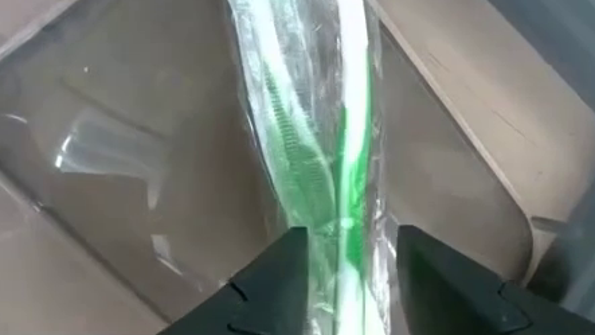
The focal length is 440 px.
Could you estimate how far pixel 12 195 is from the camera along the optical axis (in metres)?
0.131

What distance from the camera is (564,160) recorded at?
168mm

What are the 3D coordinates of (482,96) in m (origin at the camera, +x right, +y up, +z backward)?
(0.069, 0.026, -0.159)

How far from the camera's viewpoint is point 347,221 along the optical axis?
0.111 meters

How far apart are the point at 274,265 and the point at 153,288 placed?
75 millimetres

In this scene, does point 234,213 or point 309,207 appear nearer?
point 309,207

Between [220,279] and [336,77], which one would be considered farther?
[220,279]

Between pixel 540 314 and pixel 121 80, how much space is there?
12.5cm

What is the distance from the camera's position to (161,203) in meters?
0.140

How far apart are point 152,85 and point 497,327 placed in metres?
0.116

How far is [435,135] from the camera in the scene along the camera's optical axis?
157 mm

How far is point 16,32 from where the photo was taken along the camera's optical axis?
0.423 feet

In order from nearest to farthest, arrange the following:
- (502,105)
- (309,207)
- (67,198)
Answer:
1. (309,207)
2. (67,198)
3. (502,105)

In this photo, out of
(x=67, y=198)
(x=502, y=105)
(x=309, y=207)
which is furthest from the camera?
(x=502, y=105)

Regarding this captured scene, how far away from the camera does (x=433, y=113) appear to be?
6.14 inches

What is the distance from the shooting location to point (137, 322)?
14.1cm

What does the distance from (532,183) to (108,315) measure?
0.521ft

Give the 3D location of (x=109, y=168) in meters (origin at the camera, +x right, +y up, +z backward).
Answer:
(-0.057, 0.000, -0.136)

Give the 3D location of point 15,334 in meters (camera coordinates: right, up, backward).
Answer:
(-0.085, -0.050, -0.134)

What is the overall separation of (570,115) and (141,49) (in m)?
0.159

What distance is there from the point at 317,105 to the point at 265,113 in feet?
0.047

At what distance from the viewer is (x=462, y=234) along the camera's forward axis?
0.530 ft

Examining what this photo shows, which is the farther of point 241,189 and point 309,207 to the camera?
point 241,189
